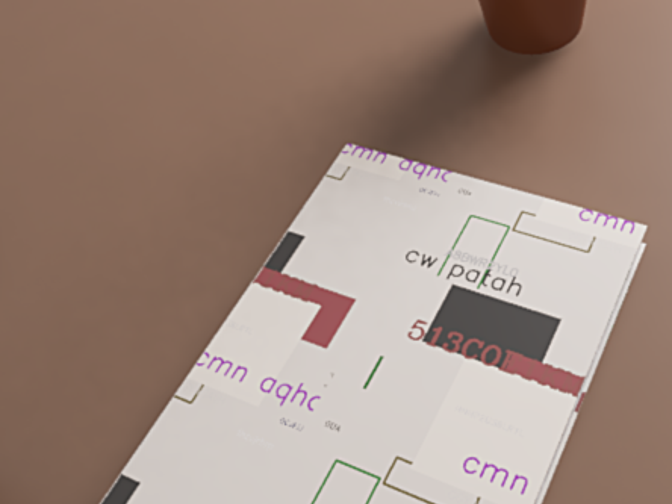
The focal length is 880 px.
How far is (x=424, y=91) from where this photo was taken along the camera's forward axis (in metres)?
0.505

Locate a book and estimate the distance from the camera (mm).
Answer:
[371,401], 381 mm

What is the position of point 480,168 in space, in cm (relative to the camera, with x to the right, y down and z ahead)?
(7.6, -4.4, 46.2)

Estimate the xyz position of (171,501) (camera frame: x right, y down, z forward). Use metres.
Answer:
(-0.065, 0.101, 0.377)

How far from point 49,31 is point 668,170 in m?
0.413

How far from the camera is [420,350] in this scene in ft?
1.278

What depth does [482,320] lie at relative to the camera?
0.391 m

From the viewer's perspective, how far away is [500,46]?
513mm

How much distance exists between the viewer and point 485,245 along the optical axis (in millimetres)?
414

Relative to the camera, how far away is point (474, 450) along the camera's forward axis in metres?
0.357

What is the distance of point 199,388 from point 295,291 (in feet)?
0.200

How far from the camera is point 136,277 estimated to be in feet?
1.548

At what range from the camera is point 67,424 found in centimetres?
43.0
